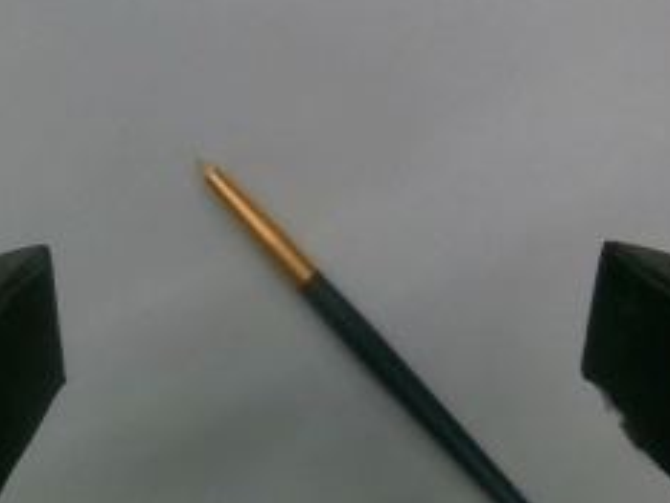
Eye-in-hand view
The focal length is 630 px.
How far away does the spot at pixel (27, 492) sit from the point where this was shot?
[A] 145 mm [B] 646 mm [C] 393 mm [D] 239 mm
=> A
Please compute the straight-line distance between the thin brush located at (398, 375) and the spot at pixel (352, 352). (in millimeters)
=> 13 mm.
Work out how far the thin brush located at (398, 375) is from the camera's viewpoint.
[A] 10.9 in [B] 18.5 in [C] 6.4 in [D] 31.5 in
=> C
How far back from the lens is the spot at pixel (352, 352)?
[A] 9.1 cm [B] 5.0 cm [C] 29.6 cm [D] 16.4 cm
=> D
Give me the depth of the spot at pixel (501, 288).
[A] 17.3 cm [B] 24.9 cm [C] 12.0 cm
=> A
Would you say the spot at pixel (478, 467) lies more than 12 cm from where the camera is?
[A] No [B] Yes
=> B
